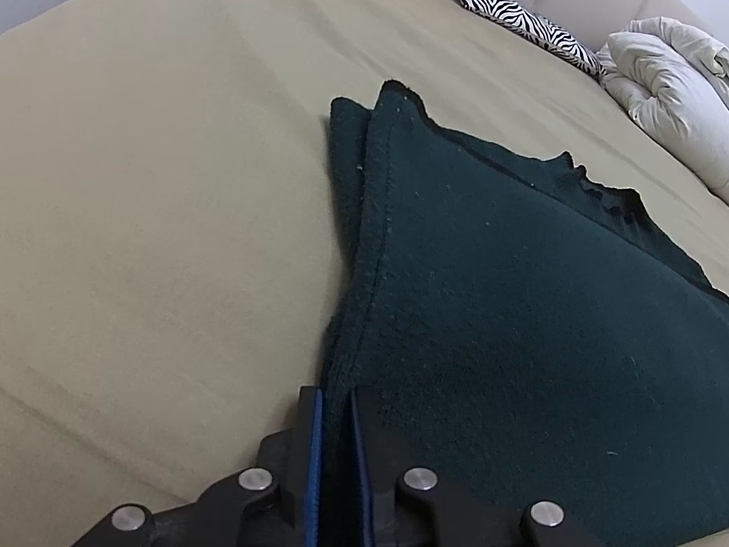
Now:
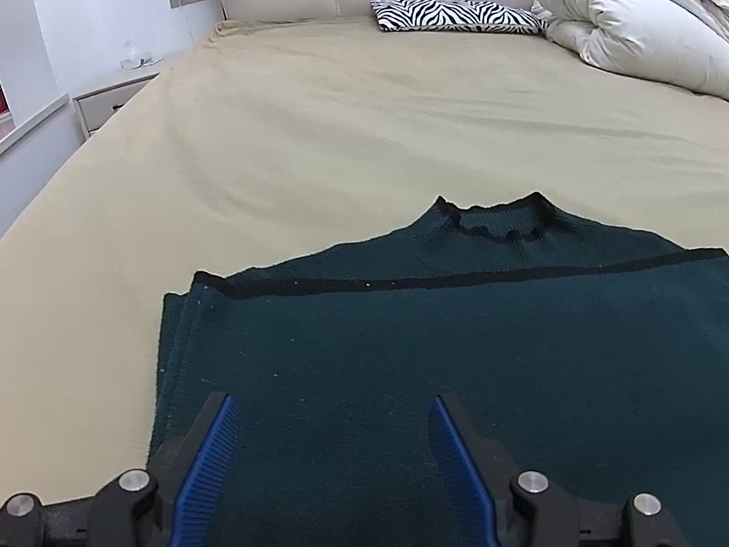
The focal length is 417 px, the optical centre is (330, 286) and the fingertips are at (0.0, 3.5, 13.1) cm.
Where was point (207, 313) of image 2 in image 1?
[407, 125]
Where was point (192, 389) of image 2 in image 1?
[406, 199]
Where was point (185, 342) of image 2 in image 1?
[387, 144]
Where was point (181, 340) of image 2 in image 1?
[382, 140]
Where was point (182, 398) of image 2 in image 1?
[398, 203]
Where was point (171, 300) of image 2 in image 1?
[345, 105]
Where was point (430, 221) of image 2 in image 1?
[560, 166]
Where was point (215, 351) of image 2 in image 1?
[420, 173]
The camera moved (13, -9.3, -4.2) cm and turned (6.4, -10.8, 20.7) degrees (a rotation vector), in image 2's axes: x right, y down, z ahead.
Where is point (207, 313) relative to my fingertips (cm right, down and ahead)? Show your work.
In image 1: (407, 125)
Lens distortion: small
Without the rotation = (407, 125) rotated by (-6.4, 10.8, -20.7) degrees = (430, 140)
Parallax in x = 430 - 207 = 223 px
Pixels from centre = 430 - 330 = 100 px
Depth = (focal length * move right - pixels from centre * move ahead) / parallax = (417 * 13 - 100 * (-4.2)) / 223 = (5421 - (-420)) / 223 = 5841 / 223 = 26.2 cm
Right of the camera ~ -8.0 cm
Down from the camera ~ 1.8 cm
Offset = (right, down, depth) - fingertips = (-8.0, 1.8, 26.2) - (0.0, 3.5, 13.1) = (-8.0, -1.7, 13.1) cm
Between the fingers? no
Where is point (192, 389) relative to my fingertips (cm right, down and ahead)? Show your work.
In image 1: (406, 199)
Lens distortion: small
Without the rotation = (406, 199) rotated by (-6.4, 10.8, -20.7) degrees = (458, 207)
Parallax in x = 458 - 192 = 266 px
Pixels from centre = 458 - 330 = 128 px
Depth = (focal length * move right - pixels from centre * move ahead) / parallax = (417 * 13 - 128 * (-4.2)) / 266 = (5421 - (-537.6)) / 266 = 5958.6 / 266 = 22.4 cm
Right of the camera ~ -7.9 cm
Down from the camera ~ 5.9 cm
Offset = (right, down, depth) - fingertips = (-7.9, 5.9, 22.4) - (0.0, 3.5, 13.1) = (-7.9, 2.4, 9.3) cm
Between the fingers? no
